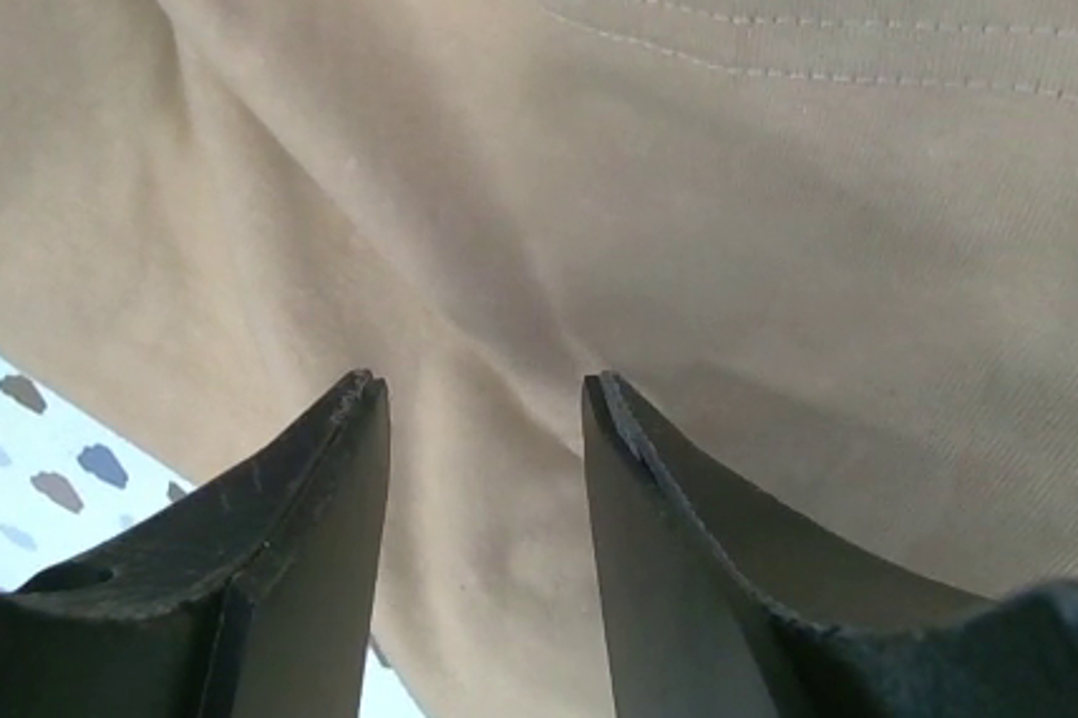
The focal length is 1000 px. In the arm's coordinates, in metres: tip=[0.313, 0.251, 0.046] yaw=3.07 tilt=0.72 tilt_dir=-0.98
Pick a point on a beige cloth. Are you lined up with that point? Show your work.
Beige cloth: pixel (351, 51)
Going straight down, the gripper lands at: (547, 342)
Error right in the image ≈ -0.031 m
Error up in the image ≈ 0.048 m
Image right, in the arm's axes = (cos(yaw), sin(yaw)) = (cos(3.07), sin(3.07)) = (-0.997, 0.072)
Image up, in the arm's axes = (-sin(yaw), cos(yaw)) = (-0.072, -0.997)
Move = error right · image right + error up · image up = -0.031 · (-0.997, 0.072) + 0.048 · (-0.072, -0.997) = (0.027, -0.050) m
Goal = tip + move = (0.313, 0.251) + (0.027, -0.050) = (0.340, 0.201) m
Length of the move = √(0.027² + (-0.050)²) = 0.057 m
Lined up (within 0.02 m)? 0.057 ≥ 0.02, so no
